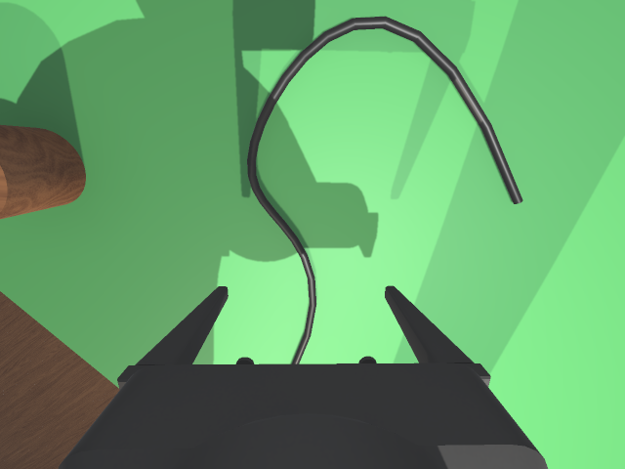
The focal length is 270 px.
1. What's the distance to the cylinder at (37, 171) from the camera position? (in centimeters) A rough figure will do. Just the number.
13
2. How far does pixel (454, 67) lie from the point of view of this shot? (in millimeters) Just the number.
135
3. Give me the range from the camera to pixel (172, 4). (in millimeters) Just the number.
129
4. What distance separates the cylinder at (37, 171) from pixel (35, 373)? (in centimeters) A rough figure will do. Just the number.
176
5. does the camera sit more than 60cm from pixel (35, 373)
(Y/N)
Y
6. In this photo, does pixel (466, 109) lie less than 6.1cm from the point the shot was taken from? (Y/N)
N
